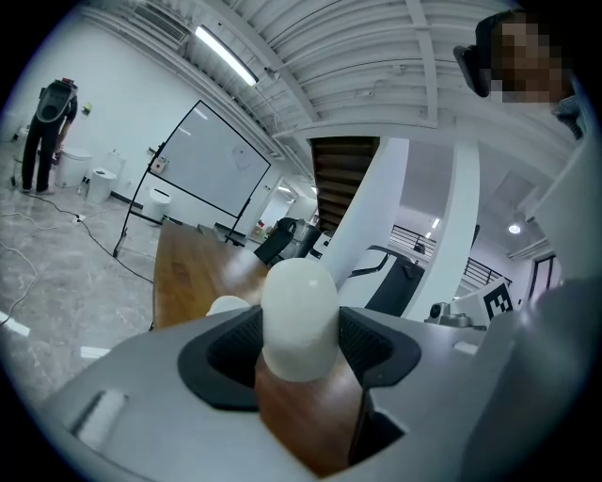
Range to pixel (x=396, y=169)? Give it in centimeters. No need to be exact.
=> 206 cm.
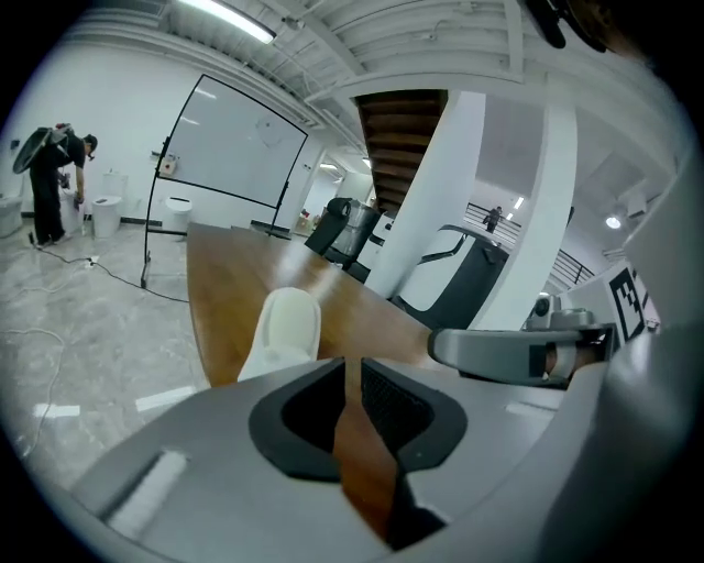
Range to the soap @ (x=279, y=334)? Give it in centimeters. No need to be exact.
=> 18 cm.
